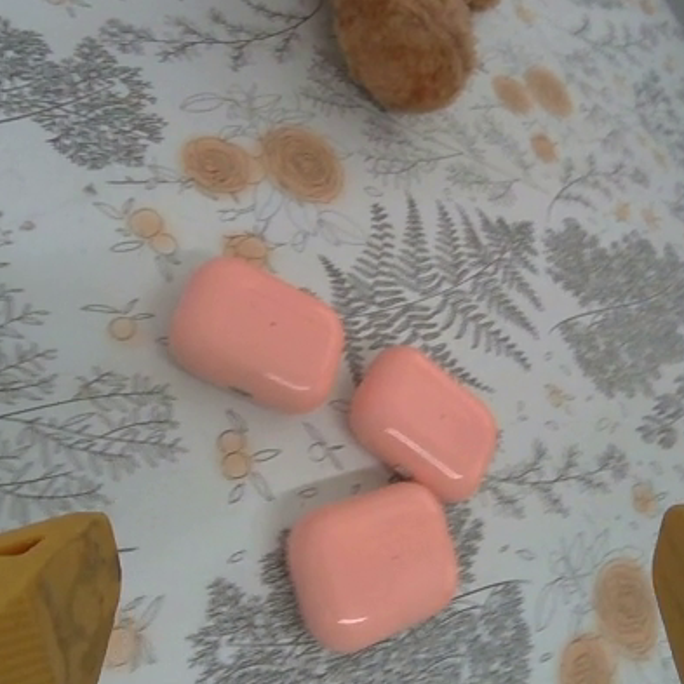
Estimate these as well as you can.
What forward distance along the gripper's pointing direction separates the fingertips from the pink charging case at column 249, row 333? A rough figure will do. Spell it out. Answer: Thirteen centimetres.
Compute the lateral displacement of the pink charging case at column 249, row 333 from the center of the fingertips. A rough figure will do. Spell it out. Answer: Left four centimetres.
